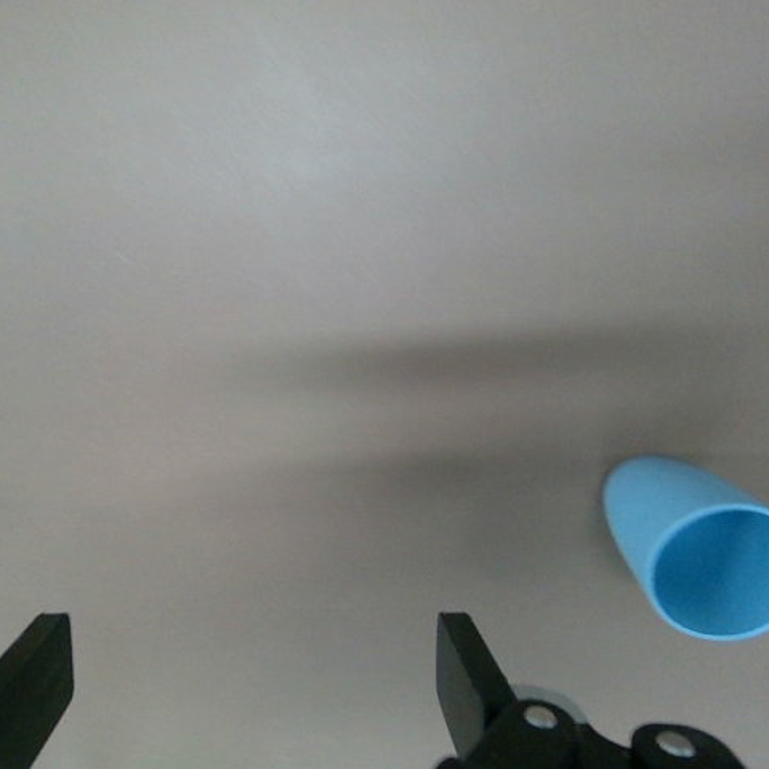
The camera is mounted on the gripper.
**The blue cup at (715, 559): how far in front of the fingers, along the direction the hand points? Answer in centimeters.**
Something like 20.1 cm.

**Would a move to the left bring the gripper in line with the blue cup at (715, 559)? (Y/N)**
N

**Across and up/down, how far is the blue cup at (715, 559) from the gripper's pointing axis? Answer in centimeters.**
The gripper should go 26.2 cm right and 5.7 cm down.

